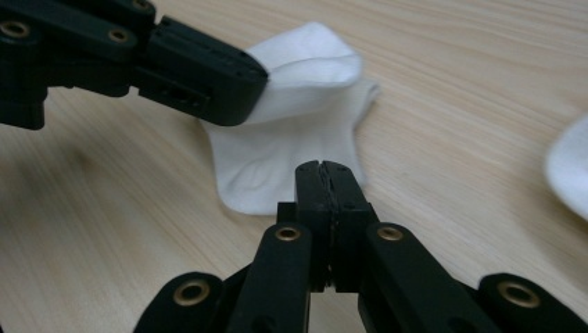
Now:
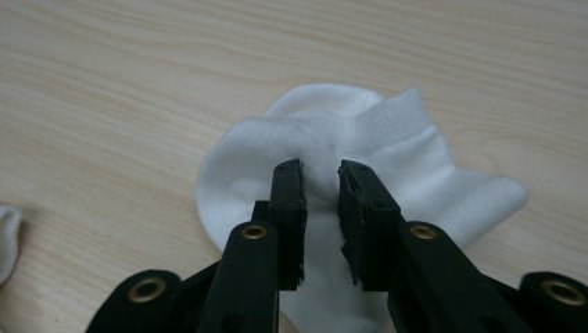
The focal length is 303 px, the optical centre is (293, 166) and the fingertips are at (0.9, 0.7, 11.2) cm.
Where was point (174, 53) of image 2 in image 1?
[443, 34]
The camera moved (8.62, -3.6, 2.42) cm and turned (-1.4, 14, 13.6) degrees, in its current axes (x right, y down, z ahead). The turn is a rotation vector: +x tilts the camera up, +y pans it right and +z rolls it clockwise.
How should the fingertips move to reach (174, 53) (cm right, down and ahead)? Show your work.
Same point in image 1: (443, 34)
Lens distortion: small
Corrected for the turn = (443, 34) rotated by (1.4, -14, -13.6) degrees = (328, 14)
Disparity in x = 328 − 174 = 154 px
Pixels from centre = 328 − 293 = 35 px
Depth = (focal length × move right − pixels from centre × move ahead) / disparity = (303 × 8.62 − 35 × 2.42) / 154 = (2611.86 − 84.7) / 154 = 2527.16 / 154 = 16.4 cm
Right of the camera = (x − centre x) × depth / focal length = (174 − 293) × 16.4 / 303 = -6.4 cm
Down from the camera = (y − centre y) × depth / focal length = (53 − 166) × 16.4 / 303 = -6.1 cm
Offset = (right, down, depth) − fingertips = (-6.4, -6.1, 16.4) − (0.9, 0.7, 11.2) = (-7.3, -6.8, 5.2) cm
Between the fingers? no
